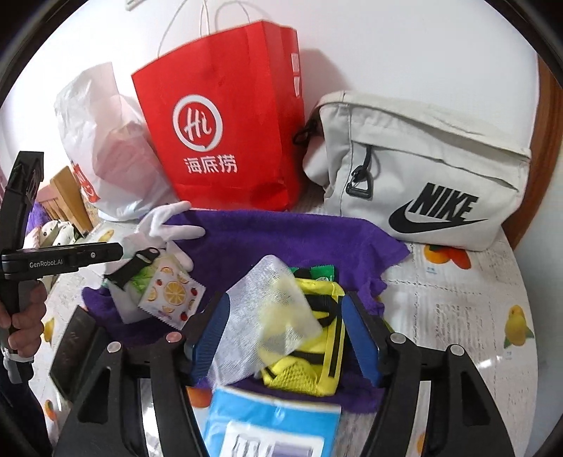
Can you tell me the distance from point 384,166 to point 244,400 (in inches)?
10.19

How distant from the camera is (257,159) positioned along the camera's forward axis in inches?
10.38

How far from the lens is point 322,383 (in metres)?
0.136

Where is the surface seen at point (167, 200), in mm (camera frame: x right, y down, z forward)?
(-233, -75, 377)

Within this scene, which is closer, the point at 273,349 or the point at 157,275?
the point at 273,349

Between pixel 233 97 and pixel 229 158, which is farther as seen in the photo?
pixel 229 158

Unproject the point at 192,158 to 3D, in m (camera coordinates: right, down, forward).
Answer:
(-0.142, -0.122, 0.289)

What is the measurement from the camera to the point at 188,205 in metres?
0.300

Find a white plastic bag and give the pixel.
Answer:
(106, 151)

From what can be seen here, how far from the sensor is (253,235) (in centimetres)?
29.5

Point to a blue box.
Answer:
(267, 425)

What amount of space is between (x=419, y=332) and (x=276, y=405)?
0.546 feet

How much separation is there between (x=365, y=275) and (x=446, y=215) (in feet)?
0.445

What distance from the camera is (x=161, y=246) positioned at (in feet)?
0.856

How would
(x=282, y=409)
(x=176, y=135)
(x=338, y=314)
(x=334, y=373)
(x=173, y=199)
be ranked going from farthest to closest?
(x=173, y=199) > (x=176, y=135) > (x=338, y=314) > (x=334, y=373) > (x=282, y=409)

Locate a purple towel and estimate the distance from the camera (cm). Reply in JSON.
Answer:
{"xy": [282, 239], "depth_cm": 28.3}

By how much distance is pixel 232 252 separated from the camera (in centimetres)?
28.3

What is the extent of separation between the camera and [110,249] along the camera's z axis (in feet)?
0.550

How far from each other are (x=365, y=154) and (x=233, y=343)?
240 mm

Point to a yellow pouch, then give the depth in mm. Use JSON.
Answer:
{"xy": [320, 345], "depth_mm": 160}

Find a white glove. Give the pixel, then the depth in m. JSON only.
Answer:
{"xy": [163, 229], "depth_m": 0.266}

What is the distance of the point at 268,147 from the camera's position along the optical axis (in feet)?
0.822

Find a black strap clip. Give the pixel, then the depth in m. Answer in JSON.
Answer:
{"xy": [134, 264], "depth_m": 0.203}
